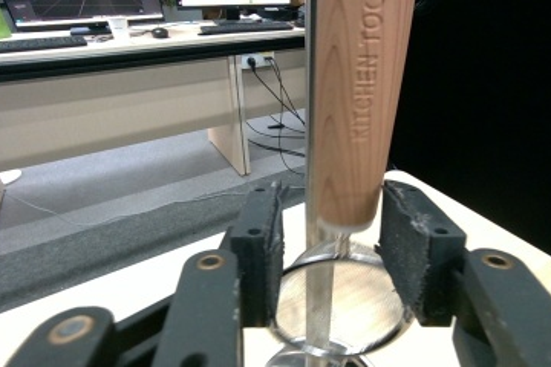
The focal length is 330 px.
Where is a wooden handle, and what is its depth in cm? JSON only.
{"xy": [361, 26], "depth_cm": 7.8}
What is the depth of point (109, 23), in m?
1.445
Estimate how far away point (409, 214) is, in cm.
8.7
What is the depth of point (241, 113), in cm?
170.9
